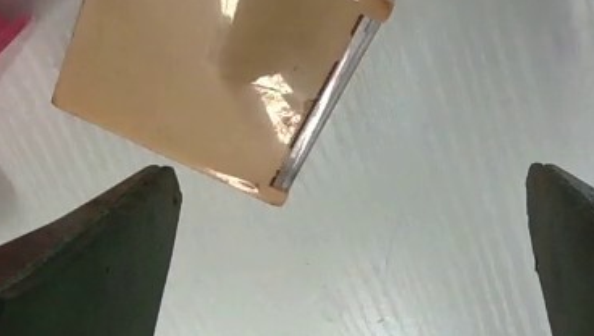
Identify whichever of the point at (260, 16) and the point at (0, 160) lies farther from the camera.
=> point at (0, 160)
Determine whether the point at (376, 247) is positioned farther from the camera than the point at (491, 36).
=> Yes
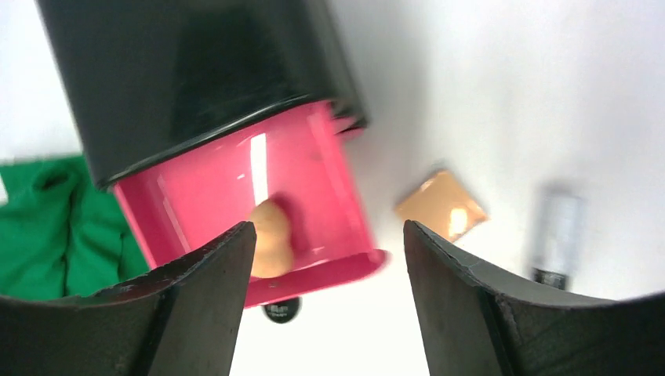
Identify whichever of the point at (201, 31) and the point at (180, 162) lies farther from the camera.
=> point at (180, 162)
Determine whether the point at (327, 90) is positioned farther from the camera than the point at (644, 291).
=> No
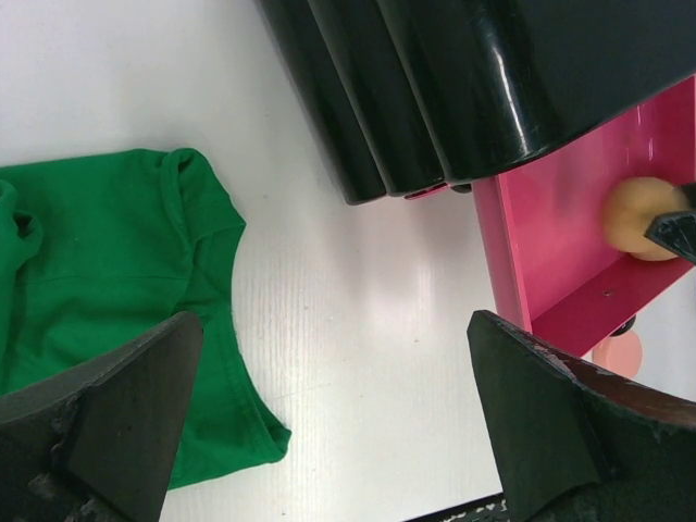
Identify whichever of the point at (17, 352) and the point at (321, 215) lies farther from the camera.
=> point at (321, 215)
Determine whether the point at (163, 76) is positioned farther from the camera than the point at (446, 87).
=> Yes
